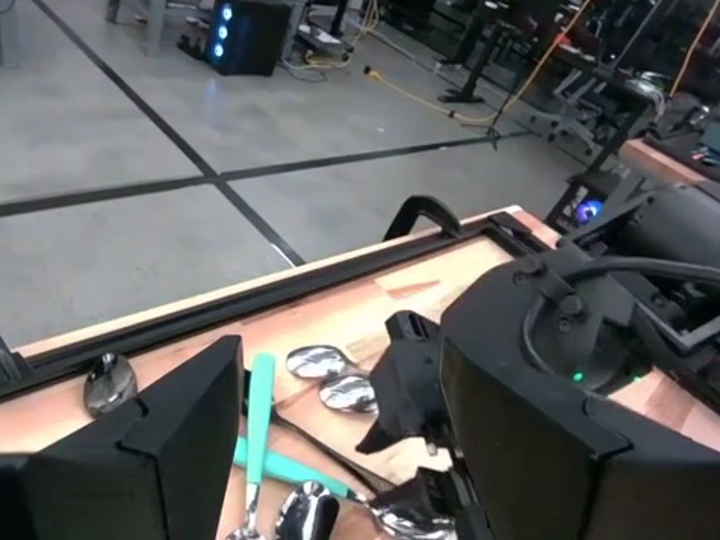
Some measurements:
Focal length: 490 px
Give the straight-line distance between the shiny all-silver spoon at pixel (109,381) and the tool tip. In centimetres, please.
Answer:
30.6 cm
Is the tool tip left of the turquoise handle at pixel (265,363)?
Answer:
no
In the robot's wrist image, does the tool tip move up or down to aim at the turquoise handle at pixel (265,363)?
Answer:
down
